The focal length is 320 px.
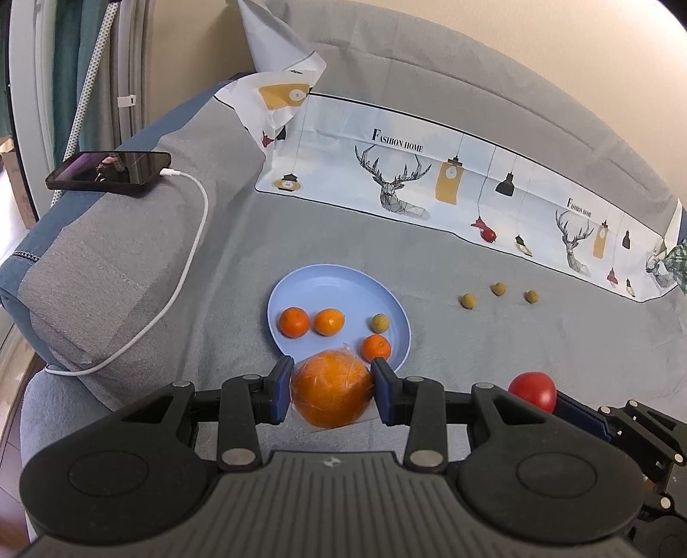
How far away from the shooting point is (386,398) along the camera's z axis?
0.338 feet

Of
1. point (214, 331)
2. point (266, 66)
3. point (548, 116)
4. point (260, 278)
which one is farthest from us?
point (548, 116)

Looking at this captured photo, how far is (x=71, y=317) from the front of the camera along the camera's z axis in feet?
0.572

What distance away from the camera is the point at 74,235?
7.81 inches

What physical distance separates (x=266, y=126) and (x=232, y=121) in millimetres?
125

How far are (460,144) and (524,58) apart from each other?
1.193 feet

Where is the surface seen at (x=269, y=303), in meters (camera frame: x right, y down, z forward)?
(-0.083, 0.020, 0.387)

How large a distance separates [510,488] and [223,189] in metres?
0.414

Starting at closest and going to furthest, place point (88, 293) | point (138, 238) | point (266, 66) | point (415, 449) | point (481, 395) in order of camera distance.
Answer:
point (415, 449), point (481, 395), point (88, 293), point (138, 238), point (266, 66)

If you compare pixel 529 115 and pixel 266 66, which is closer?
pixel 266 66

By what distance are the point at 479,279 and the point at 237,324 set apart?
0.451 m

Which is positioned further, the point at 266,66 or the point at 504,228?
the point at 504,228

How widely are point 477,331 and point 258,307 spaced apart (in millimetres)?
345

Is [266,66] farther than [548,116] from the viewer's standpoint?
No

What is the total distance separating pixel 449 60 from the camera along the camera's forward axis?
55.0 cm

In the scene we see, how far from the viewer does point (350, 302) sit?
0.450m

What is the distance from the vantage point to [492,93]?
583mm

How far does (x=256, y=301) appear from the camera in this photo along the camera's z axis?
41.7 cm

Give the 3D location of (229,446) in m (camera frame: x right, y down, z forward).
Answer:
(-0.024, 0.036, 0.062)

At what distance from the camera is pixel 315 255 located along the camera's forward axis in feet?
1.672

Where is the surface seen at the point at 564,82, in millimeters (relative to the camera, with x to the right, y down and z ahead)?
(659, -591, 596)

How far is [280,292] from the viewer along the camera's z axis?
0.414 metres

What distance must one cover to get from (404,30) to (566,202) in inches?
24.82
